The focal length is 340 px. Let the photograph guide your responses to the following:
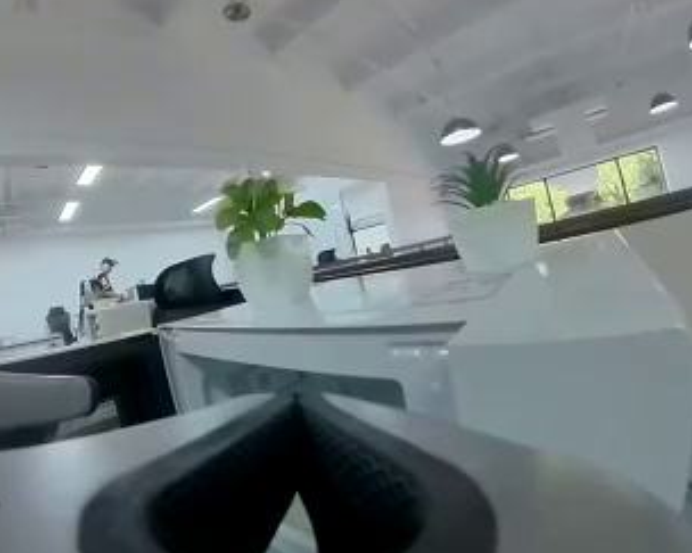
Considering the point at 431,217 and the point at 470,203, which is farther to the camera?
the point at 431,217

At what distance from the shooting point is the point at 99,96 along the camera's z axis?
7.041 ft

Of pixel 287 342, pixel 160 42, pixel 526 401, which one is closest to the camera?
pixel 526 401

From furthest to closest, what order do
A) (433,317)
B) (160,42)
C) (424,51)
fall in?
(424,51), (160,42), (433,317)

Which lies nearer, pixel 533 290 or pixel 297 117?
pixel 533 290

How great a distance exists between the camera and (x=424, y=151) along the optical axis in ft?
18.39

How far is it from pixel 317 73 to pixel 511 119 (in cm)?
310.8

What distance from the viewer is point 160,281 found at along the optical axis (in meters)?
1.20

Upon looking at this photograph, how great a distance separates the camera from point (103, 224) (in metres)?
4.46

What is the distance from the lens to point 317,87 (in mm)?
4105

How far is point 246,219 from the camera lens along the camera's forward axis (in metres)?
0.32

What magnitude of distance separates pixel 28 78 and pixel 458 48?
4.58m

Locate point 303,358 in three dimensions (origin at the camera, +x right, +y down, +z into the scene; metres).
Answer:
(-0.027, 0.055, 0.225)

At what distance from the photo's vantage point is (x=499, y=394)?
0.13 meters

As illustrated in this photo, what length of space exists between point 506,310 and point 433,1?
4213 mm

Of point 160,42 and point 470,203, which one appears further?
point 160,42

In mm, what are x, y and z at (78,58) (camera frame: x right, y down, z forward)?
(-2174, -1755, 1954)

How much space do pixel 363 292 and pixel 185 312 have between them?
1034 mm

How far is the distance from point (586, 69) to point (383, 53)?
2.93 m

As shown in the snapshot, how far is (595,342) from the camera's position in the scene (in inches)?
3.95

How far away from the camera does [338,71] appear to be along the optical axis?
4.02 m

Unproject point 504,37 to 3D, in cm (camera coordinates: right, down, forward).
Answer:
(204.2, -285.7, 348.5)

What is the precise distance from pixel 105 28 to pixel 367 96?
3.58 meters
